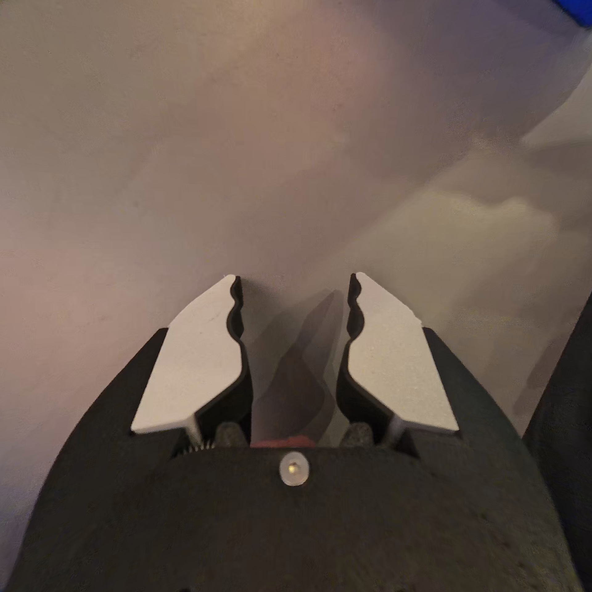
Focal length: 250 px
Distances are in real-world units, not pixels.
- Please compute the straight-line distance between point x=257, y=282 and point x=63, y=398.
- 4.6 in
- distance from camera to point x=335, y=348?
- 5.9 in
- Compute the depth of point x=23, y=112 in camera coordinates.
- 5.4 in
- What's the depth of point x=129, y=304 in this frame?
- 5.4 in
